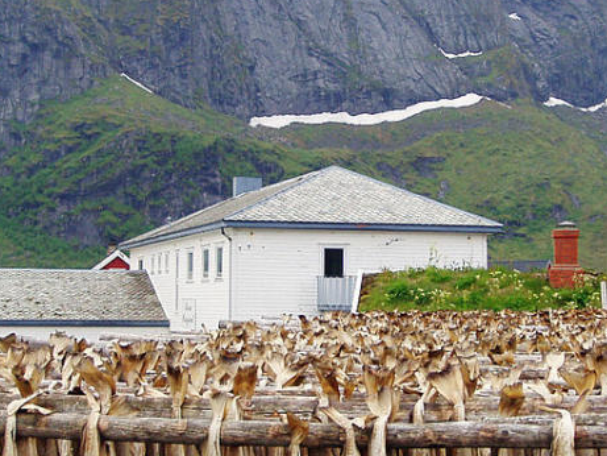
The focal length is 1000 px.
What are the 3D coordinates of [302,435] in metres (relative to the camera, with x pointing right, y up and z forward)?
(0.00, -0.81, 3.93)

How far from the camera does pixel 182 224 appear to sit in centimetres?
3772

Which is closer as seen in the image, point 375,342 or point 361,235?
point 375,342

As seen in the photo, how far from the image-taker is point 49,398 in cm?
440

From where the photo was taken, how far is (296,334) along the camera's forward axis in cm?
851

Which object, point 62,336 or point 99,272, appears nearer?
point 62,336

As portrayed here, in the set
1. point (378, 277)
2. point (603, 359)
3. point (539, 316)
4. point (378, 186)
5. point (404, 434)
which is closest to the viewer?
point (404, 434)

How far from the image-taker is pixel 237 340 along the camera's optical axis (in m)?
7.19

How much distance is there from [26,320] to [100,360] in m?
30.3

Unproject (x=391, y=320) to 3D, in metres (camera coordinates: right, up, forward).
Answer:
(0.89, -0.94, 10.13)

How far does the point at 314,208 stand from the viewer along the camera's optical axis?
3266 cm

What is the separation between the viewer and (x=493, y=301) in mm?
24171

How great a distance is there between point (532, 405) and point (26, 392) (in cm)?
214

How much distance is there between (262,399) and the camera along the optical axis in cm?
423

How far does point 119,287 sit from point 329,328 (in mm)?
31629

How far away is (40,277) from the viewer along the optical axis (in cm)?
3797

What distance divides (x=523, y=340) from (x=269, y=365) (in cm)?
286

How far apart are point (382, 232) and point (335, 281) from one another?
7.99ft

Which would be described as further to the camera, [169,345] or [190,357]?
[169,345]

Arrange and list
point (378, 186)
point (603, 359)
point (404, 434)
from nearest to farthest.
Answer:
1. point (404, 434)
2. point (603, 359)
3. point (378, 186)

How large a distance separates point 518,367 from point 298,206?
27.5 meters

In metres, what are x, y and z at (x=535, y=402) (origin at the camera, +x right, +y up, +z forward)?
(0.94, -0.71, 4.04)

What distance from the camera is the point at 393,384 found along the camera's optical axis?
13.3ft
